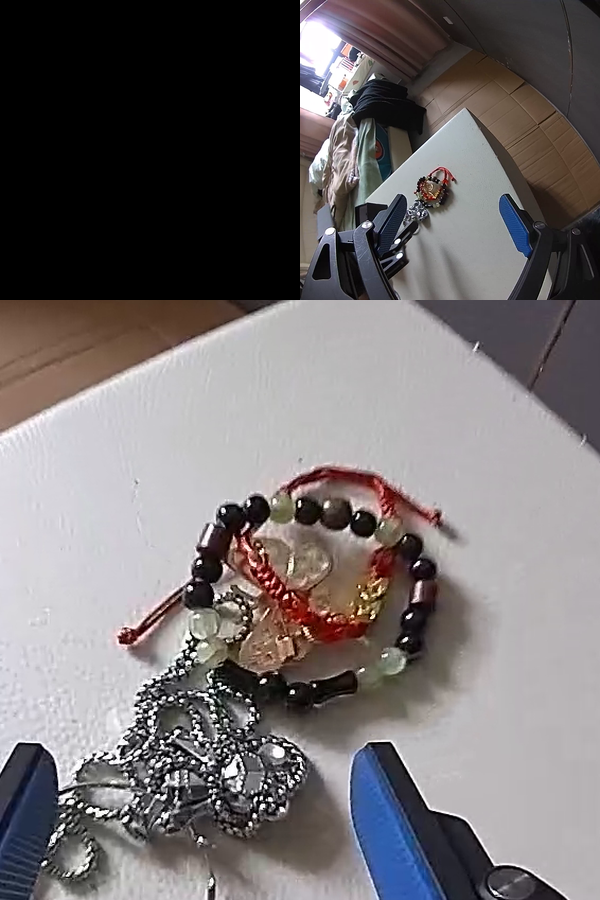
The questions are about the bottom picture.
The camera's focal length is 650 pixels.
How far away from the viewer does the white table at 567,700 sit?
0.173m
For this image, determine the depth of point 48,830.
0.099m
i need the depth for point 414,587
0.176m
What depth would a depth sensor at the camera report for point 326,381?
0.216m
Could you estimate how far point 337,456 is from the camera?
0.202m
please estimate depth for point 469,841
0.090m
